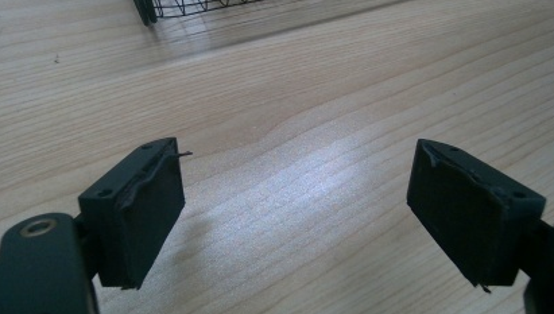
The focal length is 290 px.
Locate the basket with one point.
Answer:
(150, 7)

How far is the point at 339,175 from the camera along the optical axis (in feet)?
0.46

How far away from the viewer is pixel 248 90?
0.16 metres

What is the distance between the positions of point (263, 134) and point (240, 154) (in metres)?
0.02

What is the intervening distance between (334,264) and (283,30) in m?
0.14

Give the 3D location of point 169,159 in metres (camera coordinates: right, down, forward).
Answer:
(-0.034, 0.001, 0.092)

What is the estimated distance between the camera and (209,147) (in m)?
0.14

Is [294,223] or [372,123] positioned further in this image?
[372,123]

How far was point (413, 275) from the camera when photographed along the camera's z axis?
4.76 inches

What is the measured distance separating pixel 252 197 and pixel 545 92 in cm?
19.6

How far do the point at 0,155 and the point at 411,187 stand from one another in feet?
0.56

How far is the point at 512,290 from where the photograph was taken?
12.0 centimetres

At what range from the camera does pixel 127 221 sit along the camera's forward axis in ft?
0.23

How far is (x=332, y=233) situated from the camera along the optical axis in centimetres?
12.6

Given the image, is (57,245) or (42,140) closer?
(57,245)

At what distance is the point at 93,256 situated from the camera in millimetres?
69

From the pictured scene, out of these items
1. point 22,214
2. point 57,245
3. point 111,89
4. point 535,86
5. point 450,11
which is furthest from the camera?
point 450,11

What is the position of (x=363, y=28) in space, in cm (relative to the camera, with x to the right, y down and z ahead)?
(5.7, -8.5, 19.3)
